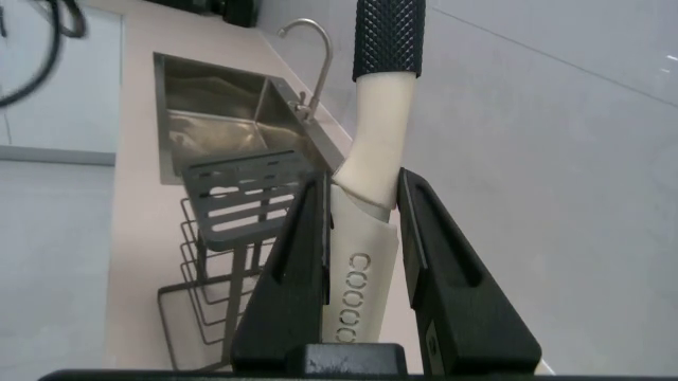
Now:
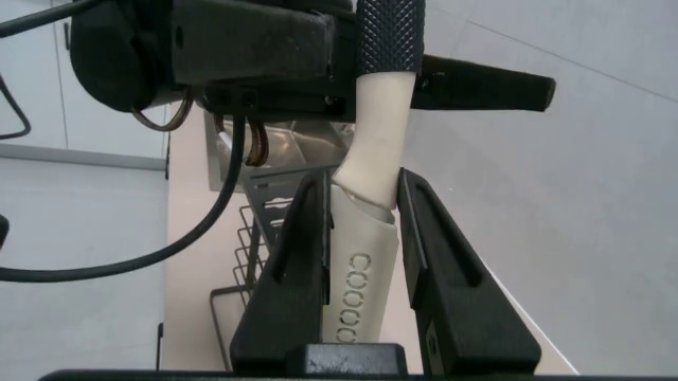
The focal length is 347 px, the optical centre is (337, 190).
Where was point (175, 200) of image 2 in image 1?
[121, 195]
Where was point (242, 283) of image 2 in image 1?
[189, 279]
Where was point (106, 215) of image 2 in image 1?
[57, 214]
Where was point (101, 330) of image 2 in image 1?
[52, 337]
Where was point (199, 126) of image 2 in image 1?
[151, 118]
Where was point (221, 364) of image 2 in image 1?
[168, 364]
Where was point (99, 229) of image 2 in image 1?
[48, 229]
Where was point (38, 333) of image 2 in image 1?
out of view
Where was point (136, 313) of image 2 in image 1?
[92, 317]
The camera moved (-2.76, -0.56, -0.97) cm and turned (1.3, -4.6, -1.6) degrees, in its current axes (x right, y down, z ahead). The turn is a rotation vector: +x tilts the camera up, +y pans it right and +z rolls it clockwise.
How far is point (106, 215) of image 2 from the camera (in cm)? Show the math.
Same point in image 1: (57, 214)
Lens distortion: small
With the camera's turn undone = (57, 214) rotated by (-1.3, 4.6, 1.6) degrees = (99, 213)
Parallax in x = 99 - 106 = -7 px, too small to triangulate
Depth ~ 155.5 cm
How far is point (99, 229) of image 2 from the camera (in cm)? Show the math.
Same point in image 1: (48, 229)
Lens distortion: small
With the camera's turn undone = (48, 229) rotated by (-1.3, 4.6, 1.6) degrees = (91, 227)
Parallax in x = 91 - 99 = -8 px, too small to triangulate
Depth ~ 147.8 cm
